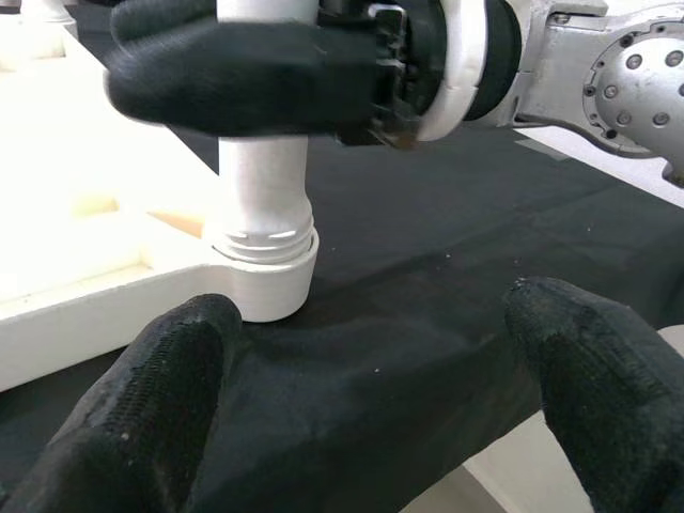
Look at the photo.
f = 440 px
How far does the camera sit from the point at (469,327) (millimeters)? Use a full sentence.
The camera sees the point at (469,327) at a depth of 242 millimetres.
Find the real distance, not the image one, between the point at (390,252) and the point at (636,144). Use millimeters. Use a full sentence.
The distance separating the point at (390,252) and the point at (636,144) is roughly 149 millimetres.
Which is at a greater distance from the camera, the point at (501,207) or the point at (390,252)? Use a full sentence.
Comparing how far the point at (501,207) and the point at (390,252) are from the camera, the farther is the point at (501,207).
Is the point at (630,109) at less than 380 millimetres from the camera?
yes
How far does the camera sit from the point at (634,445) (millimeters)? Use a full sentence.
The depth of the point at (634,445) is 62 millimetres.
